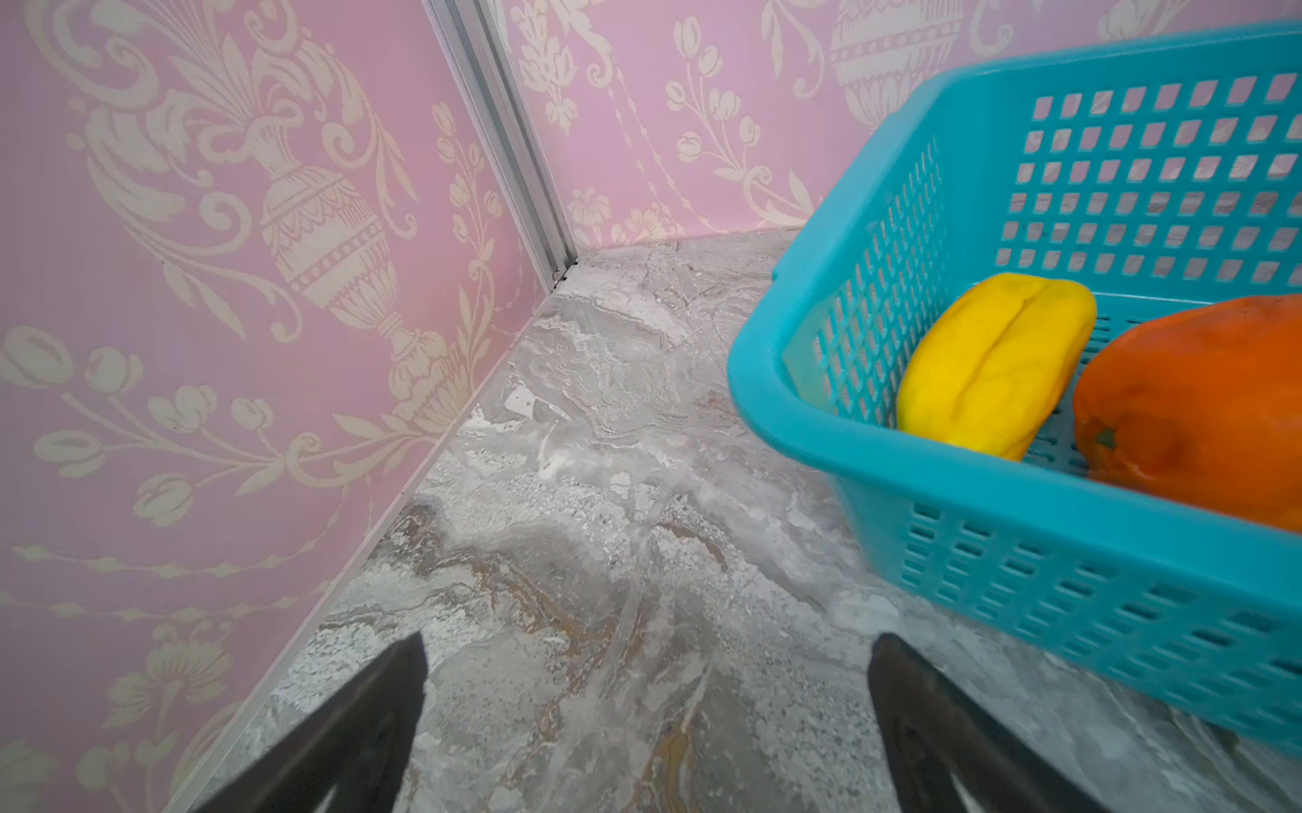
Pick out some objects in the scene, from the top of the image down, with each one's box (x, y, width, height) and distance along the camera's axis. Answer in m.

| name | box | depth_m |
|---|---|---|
| teal plastic basket | [729, 24, 573, 731] | 0.210 |
| yellow toy fruit | [897, 273, 200, 188] | 0.172 |

